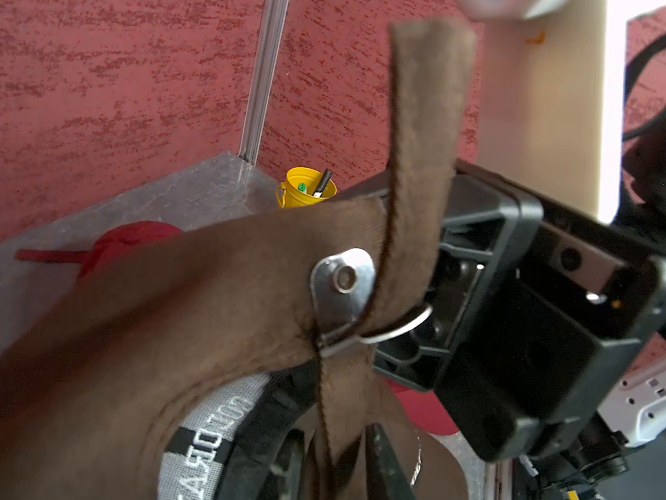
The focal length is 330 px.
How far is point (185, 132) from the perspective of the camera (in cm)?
63.7

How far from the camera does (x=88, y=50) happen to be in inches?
16.45

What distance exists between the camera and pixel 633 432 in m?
0.349

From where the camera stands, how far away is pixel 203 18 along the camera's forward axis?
54.4 cm

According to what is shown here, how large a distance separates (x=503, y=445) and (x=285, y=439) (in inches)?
2.50

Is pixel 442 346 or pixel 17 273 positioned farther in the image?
pixel 17 273

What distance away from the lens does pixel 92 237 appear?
0.492m

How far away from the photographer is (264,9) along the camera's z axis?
2.173 feet

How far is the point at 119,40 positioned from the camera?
444mm

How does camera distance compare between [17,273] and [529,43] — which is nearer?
[529,43]

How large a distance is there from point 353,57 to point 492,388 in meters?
0.684

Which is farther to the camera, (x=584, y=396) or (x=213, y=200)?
(x=213, y=200)

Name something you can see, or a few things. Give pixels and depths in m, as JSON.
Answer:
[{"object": "loose brown strap", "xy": [422, 144], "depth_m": 0.054}]

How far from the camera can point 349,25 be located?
63.6 cm

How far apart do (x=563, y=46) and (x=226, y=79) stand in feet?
2.293

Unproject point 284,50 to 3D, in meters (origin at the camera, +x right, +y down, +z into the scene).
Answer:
(-0.104, -0.401, 0.712)

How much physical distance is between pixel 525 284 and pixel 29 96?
1.756 feet

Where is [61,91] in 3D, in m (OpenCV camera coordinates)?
(-0.339, -0.185, 0.415)
